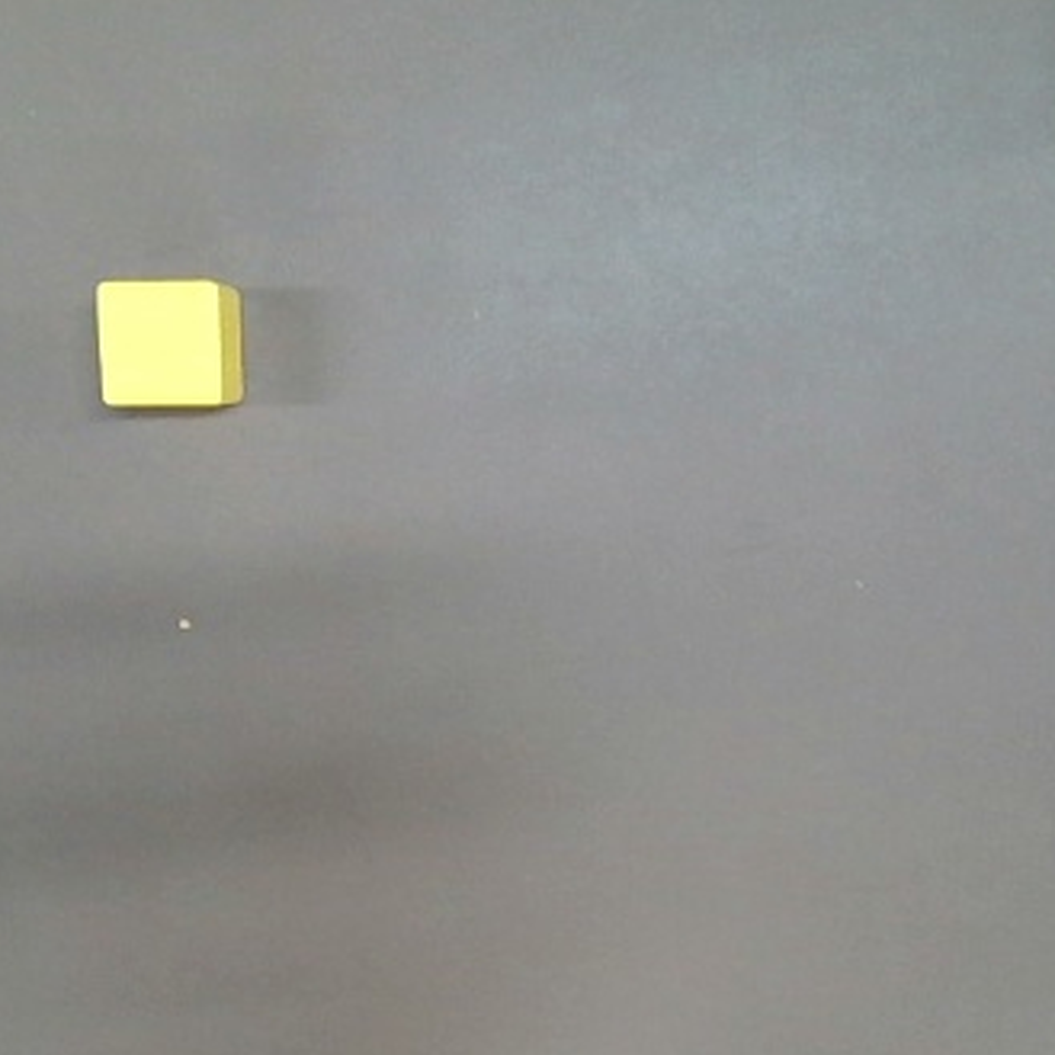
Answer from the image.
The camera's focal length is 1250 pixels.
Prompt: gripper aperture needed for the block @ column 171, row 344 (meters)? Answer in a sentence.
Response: The real width of the block @ column 171, row 344 is roughly 0.056 m.

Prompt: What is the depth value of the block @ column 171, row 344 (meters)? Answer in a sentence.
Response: From the viewpoint of this photo, the block @ column 171, row 344 is 0.490 m away.

